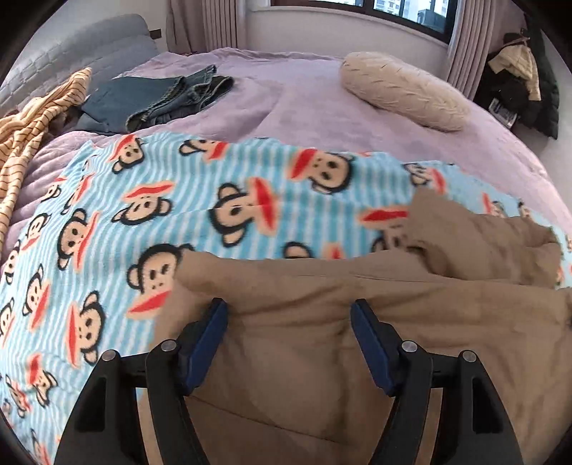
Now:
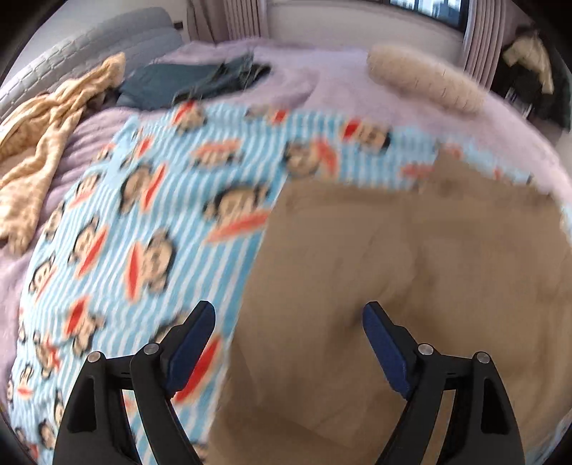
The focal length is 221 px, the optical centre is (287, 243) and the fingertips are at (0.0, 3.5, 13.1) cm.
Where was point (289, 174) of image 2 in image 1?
[219, 227]
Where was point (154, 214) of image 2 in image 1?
[86, 273]
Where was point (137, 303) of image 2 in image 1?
[78, 368]
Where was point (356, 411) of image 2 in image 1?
out of view
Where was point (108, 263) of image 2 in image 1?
[53, 321]
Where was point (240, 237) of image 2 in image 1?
[159, 312]
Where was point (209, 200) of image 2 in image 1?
[133, 262]
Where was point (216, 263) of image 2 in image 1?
[137, 340]
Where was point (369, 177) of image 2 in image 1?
[320, 228]
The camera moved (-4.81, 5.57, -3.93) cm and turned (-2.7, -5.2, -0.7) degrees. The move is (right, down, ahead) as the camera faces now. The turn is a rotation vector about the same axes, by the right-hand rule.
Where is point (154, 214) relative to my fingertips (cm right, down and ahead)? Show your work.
Same point in image 1: (86, 273)
Lens distortion: too large to triangulate
Estimated depth: about 22.3 cm
Right of the camera: about -15.6 cm
Down from the camera: about -3.5 cm
From the fingertips = (right, down, depth) - fingertips = (-15.6, -3.5, 22.3) - (0.0, 3.5, 13.1) = (-15.6, -7.0, 9.2) cm
If I closed now, would that point be between the fingertips? no
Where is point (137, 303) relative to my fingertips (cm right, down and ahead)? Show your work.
Same point in image 1: (78, 368)
Lens distortion: too large to triangulate
Estimated depth: about 17.4 cm
Right of the camera: about -14.7 cm
Down from the camera: about 5.8 cm
From the fingertips = (right, down, depth) - fingertips = (-14.7, 5.8, 17.4) - (0.0, 3.5, 13.1) = (-14.7, 2.3, 4.3) cm
If I closed now, would that point be between the fingertips? no
